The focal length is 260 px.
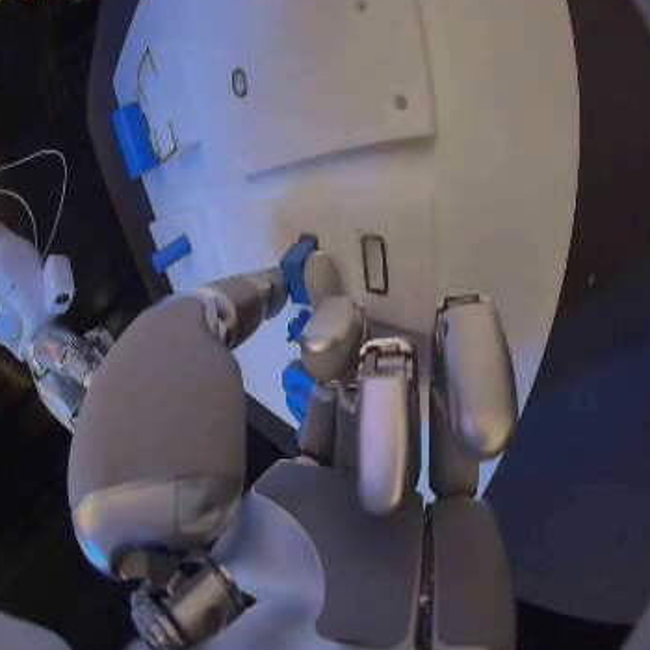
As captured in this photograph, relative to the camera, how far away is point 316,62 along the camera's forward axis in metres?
0.080

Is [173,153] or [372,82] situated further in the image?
[173,153]

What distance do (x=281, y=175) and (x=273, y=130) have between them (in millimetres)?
22

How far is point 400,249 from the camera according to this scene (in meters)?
0.104

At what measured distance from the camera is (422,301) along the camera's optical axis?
4.29 inches

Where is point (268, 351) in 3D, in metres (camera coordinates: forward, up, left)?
(0.240, -0.021, 0.055)

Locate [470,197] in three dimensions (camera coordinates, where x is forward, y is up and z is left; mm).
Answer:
(81, 37, -55)

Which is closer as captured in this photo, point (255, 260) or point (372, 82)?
point (372, 82)

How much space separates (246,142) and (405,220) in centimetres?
9.2

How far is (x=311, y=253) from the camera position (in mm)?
123

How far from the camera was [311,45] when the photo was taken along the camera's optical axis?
7.7 centimetres

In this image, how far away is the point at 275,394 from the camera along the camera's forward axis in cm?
28.3

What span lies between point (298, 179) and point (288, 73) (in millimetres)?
43

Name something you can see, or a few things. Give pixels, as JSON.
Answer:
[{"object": "board", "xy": [435, 41]}]

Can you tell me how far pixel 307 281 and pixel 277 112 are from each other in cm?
6.7

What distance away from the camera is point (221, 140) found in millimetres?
132

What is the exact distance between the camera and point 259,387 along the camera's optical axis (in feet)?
1.009
